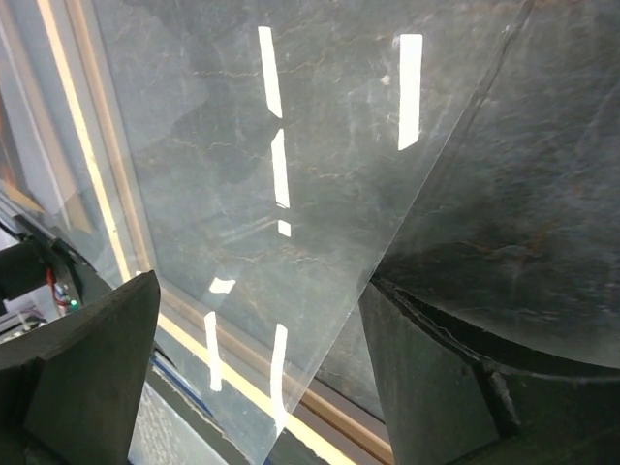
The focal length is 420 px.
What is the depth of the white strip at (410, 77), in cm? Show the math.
True size: about 2.9 cm
Edges: (410, 144), (411, 34)
Size in the image = sqrt((411 - 410)^2 + (144 - 34)^2) = 110 px
Depth = focal length * true size / size in the image = 420 * 2.9 / 110 = 11.1 cm
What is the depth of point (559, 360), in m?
0.072
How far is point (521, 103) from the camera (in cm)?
9.4
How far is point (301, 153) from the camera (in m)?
0.150
